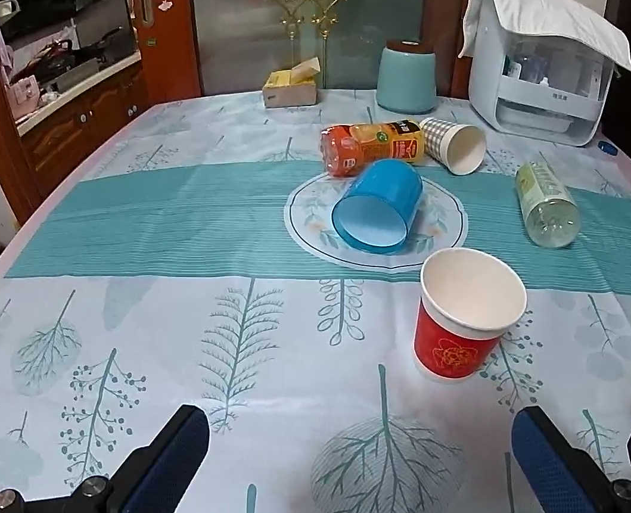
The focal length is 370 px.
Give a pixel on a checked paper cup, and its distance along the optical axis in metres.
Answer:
(453, 143), 0.439 metres

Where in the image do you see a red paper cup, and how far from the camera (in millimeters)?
[463,320], 207 millimeters

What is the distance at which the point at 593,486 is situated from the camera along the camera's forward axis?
5.2 centimetres

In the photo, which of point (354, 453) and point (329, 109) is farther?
point (329, 109)

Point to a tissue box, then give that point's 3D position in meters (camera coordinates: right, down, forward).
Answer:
(292,87), at (-0.051, -0.327, 0.657)

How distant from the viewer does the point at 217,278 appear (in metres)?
0.334

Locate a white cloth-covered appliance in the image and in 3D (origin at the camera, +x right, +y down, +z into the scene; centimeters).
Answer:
(543, 75), at (39.7, -35.0, 51.6)

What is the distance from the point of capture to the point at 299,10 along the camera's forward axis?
2.291 feet

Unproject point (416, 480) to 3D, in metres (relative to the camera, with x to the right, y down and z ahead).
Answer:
(0.060, 0.137, 0.189)

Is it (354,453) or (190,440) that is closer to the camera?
(190,440)

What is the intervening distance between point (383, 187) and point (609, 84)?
582mm

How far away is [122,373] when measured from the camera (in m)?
0.259

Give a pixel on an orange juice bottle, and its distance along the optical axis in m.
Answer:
(372, 147), 0.435 m

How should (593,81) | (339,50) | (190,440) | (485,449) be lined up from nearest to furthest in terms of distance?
(190,440) < (485,449) < (593,81) < (339,50)

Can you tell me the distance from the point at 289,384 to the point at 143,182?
1.290 feet

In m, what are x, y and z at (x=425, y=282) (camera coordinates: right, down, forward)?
(0.066, 0.015, 0.215)

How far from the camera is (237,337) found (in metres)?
0.283

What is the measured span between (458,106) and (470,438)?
2.280 ft

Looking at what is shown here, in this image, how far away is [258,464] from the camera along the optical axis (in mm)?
205

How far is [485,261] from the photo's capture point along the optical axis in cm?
23.1

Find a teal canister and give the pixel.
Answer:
(406, 84)

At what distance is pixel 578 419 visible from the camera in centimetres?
20.3

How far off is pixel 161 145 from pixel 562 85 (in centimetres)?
73.5
